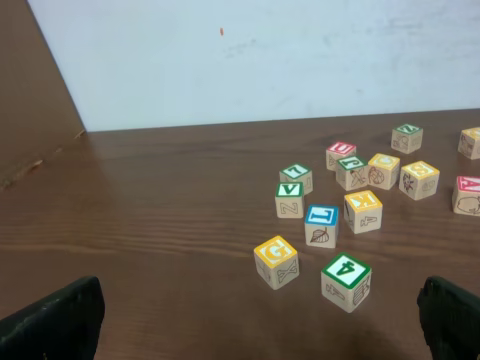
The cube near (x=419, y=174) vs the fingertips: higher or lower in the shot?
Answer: higher
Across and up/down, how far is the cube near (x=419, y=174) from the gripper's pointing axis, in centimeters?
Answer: right 18.0 cm / down 8.1 cm
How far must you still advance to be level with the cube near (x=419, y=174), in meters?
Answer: ~0.257 m
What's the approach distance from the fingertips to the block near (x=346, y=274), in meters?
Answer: ~0.130 m
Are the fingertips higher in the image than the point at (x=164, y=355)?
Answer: yes
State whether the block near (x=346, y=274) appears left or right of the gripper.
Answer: right
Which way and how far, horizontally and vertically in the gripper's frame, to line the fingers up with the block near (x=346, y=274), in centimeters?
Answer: right 7.1 cm / down 11.0 cm
